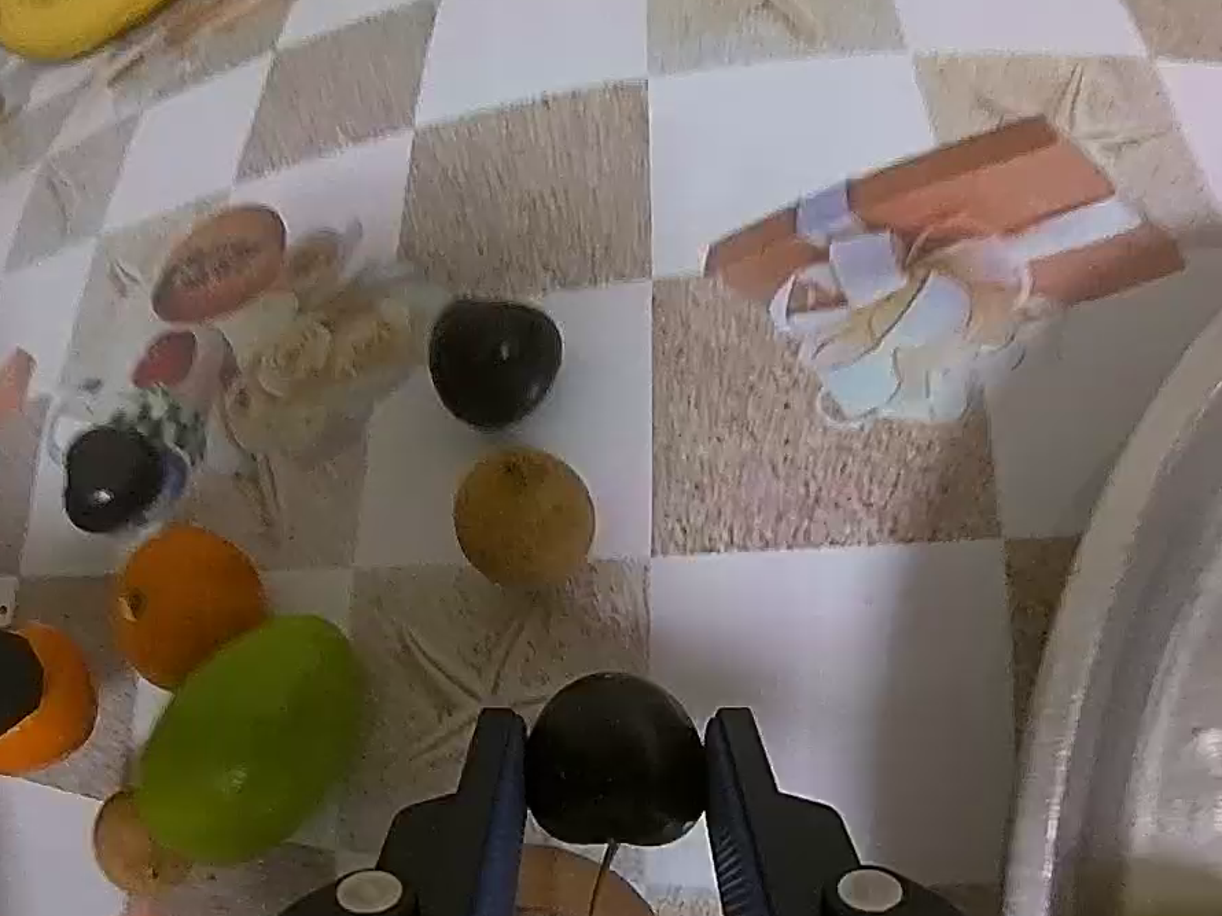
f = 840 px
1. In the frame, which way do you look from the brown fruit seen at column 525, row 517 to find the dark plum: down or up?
down
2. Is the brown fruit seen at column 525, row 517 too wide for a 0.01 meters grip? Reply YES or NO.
YES
